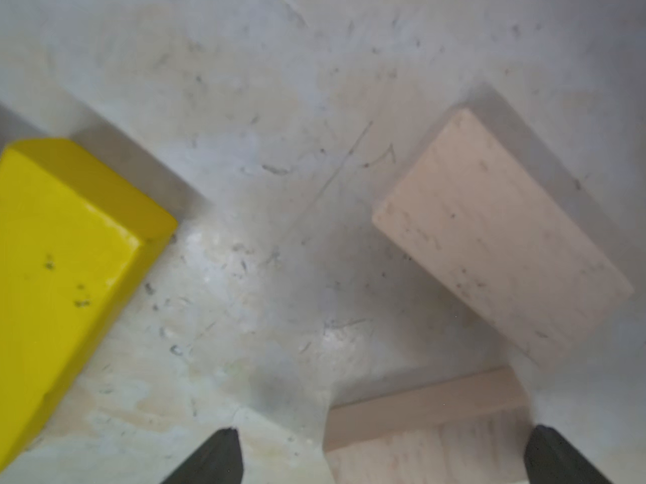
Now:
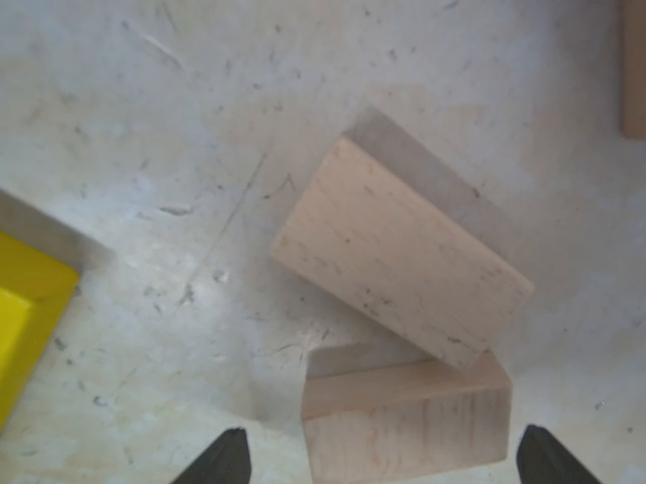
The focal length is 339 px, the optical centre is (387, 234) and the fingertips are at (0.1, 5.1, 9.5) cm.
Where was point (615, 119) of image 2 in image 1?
out of view
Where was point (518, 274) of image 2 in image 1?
[618, 273]
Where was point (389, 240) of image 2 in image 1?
[494, 221]
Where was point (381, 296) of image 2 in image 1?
[475, 278]
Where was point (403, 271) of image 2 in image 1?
[502, 255]
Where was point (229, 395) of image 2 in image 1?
[298, 362]
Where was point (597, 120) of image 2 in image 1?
out of view
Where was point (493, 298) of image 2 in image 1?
[589, 295]
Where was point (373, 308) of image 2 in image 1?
[465, 289]
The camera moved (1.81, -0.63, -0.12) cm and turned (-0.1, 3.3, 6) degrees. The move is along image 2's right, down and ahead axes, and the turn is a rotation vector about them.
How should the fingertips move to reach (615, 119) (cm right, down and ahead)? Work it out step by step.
Match in image 1: out of view, so can't triangulate
Depth by eye ~ 8.8 cm
Right of the camera ~ 5.9 cm
Down from the camera ~ -2.8 cm
Offset = (right, down, depth) - fingertips = (5.9, -2.8, 8.8) - (0.1, 5.1, 9.5) = (5.8, -7.9, -0.7) cm
Between the fingers? no
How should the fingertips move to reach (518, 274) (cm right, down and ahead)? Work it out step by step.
Match in image 1: (618, 273)
Lens distortion: small
Without the rotation = (618, 273) rotated by (0.1, -3.3, -6) degrees = (593, 249)
Shift in x = 593 - 518 = 75 px
Pixels from centre = 593 - 387 = 206 px
Depth = (focal length * move right - pixels from centre * move ahead) / shift = (339 * 1.81 - 206 * (-0.12)) / 75 = (613.59 - (-24.72)) / 75 = 638.31 / 75 = 8.5 cm
Right of the camera = (x - centre x) * depth / focal length = (518 - 387) * 8.5 / 339 = 3.3 cm
Down from the camera = (y - centre y) * depth / focal length = (274 - 234) * 8.5 / 339 = 1.0 cm
Offset = (right, down, depth) - fingertips = (3.3, 1.0, 8.5) - (0.1, 5.1, 9.5) = (3.2, -4.1, -1.0) cm
Between the fingers? no
